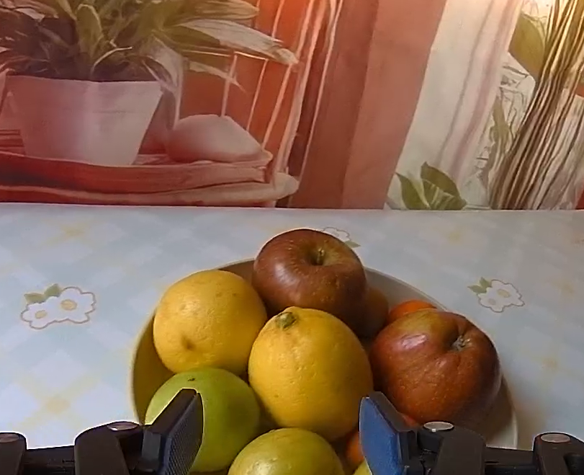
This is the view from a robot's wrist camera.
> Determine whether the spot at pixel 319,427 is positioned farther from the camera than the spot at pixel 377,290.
no
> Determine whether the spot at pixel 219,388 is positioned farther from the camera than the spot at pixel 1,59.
no
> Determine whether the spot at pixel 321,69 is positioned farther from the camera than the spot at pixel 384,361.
yes
